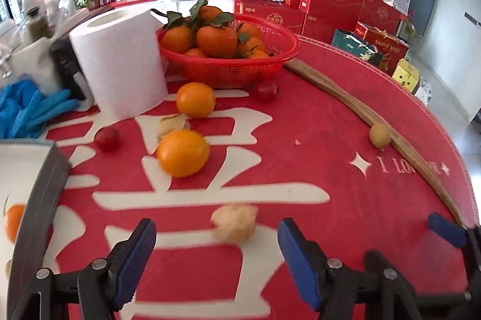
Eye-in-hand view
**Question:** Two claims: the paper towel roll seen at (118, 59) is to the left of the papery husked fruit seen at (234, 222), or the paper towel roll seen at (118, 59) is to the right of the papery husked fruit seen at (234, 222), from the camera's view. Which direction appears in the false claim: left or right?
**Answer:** Right.

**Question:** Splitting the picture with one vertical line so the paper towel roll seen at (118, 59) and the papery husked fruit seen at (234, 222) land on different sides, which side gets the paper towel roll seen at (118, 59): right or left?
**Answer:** Left.

